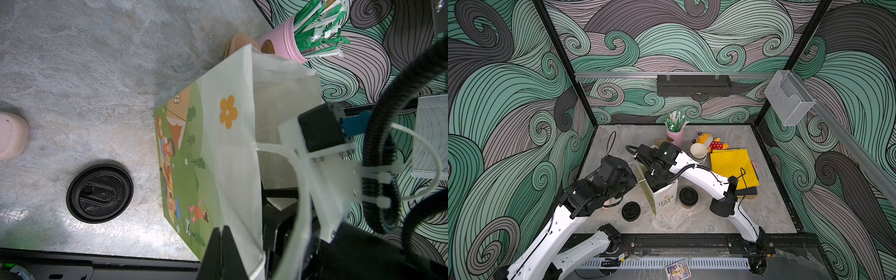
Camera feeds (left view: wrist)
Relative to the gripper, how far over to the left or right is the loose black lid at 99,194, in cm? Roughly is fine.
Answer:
19cm to the left.
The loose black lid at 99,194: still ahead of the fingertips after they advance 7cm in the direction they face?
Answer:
Yes.
